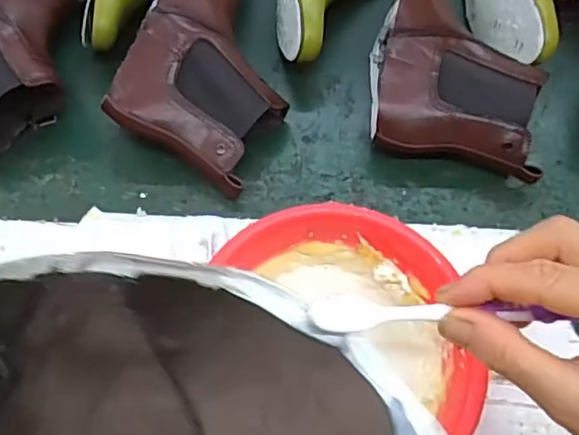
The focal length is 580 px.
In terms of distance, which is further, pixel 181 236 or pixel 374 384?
pixel 181 236

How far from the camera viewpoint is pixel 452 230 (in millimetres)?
497

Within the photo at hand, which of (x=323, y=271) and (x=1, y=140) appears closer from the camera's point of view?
(x=323, y=271)

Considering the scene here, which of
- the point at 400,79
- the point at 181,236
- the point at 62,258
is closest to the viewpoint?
the point at 62,258

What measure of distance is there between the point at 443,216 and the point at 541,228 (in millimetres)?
264

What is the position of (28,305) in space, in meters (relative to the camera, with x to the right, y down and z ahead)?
(-0.100, 0.034, 0.218)

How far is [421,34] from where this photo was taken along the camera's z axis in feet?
1.744

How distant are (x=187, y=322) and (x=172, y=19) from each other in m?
0.362

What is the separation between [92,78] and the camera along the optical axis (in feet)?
2.010

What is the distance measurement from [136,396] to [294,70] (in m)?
0.457

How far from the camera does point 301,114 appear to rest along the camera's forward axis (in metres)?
0.589

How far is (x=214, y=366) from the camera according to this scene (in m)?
0.249

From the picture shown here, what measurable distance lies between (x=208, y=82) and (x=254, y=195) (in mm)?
113

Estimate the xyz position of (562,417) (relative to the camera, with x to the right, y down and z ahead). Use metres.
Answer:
(0.117, 0.086, 0.256)

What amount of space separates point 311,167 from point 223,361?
0.331 metres

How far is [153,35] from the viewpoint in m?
0.524

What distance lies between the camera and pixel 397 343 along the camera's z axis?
1.486ft

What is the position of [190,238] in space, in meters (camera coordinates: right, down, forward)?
(-0.080, 0.017, 0.462)

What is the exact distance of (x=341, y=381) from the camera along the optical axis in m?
0.258

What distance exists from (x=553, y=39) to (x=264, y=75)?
0.945 feet

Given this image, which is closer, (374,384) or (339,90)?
(374,384)

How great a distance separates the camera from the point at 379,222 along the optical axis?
0.415 m

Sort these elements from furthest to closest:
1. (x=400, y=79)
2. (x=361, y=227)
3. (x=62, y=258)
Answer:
(x=400, y=79)
(x=361, y=227)
(x=62, y=258)
